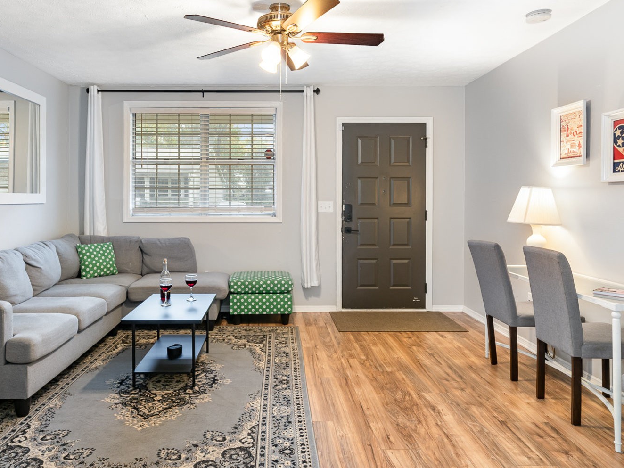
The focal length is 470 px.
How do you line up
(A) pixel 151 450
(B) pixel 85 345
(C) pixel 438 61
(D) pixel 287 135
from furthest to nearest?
(D) pixel 287 135 → (C) pixel 438 61 → (B) pixel 85 345 → (A) pixel 151 450

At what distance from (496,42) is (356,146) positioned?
1.83m

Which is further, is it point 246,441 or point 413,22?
point 413,22

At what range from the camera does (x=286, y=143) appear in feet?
17.1

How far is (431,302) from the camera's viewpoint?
17.9 ft

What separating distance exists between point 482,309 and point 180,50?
3.80 metres

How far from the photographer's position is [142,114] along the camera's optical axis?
5117 millimetres

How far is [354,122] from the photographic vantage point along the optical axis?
5.22 m

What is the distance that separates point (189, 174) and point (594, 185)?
12.5 ft

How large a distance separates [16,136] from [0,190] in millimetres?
521

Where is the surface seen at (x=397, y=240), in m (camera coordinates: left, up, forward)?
(-0.93, -0.06, 5.36)

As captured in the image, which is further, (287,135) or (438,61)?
(287,135)

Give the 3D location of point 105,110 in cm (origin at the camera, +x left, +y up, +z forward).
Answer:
(232, 139, 503)

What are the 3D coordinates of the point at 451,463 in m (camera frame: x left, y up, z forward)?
(-0.65, -1.09, 2.37)

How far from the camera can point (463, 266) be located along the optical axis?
5.45 m

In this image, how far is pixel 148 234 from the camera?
5151 millimetres

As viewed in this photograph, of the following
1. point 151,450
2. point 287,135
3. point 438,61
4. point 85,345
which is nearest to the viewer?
point 151,450

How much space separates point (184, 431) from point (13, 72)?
3.36m

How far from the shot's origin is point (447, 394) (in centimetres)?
319

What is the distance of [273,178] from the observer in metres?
5.29

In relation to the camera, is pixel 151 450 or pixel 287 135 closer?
pixel 151 450

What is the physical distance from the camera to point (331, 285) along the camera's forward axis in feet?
17.6

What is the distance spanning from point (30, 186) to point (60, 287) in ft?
3.25
